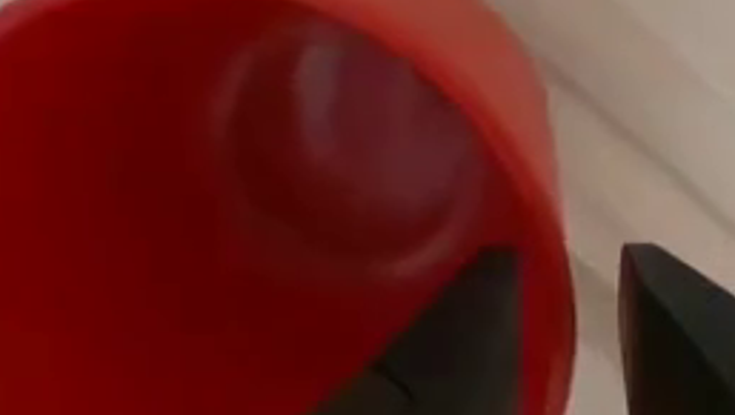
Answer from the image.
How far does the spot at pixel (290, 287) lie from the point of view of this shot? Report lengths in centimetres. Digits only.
19.0
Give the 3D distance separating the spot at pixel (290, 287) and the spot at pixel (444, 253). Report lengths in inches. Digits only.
1.3
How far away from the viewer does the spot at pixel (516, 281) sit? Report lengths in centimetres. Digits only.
9.4
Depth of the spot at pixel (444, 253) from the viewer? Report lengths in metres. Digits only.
0.197
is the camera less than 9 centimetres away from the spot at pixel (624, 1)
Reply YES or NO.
NO
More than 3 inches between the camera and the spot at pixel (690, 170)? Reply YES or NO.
YES
